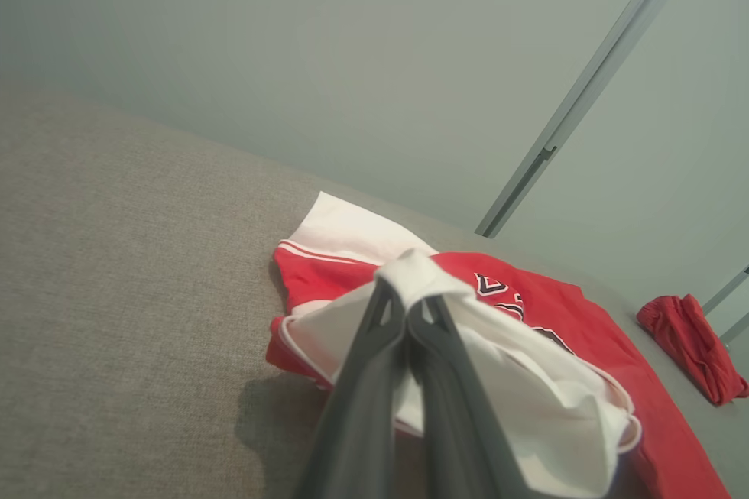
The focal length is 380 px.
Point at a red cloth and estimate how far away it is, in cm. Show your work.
Location: (695, 346)
Edge pixels: (679, 366), (714, 334)
Size in pixels = sqrt((714 - 679)**2 + (366 - 334)**2) = 47 px
Real size ~ 6.0 cm
Distance = focal length * real size / size in pixels = 380 * 6.0 / 47 = 48.5 cm
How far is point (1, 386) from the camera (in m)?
0.133
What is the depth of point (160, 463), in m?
0.141
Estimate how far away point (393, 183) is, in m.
0.784
